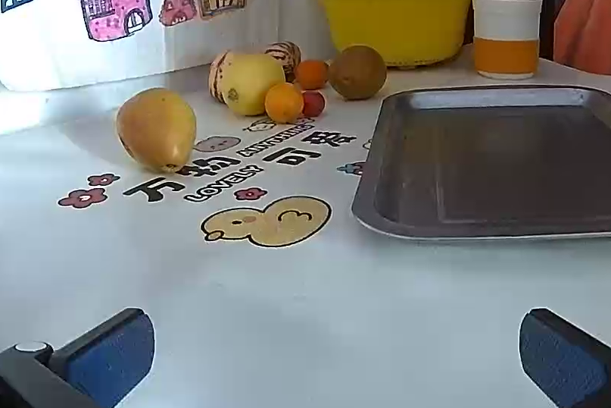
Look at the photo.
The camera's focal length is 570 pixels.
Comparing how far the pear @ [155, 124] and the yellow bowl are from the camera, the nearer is the pear.
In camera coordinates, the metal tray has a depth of 0.364 metres.
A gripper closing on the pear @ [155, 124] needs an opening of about 0.051 metres.
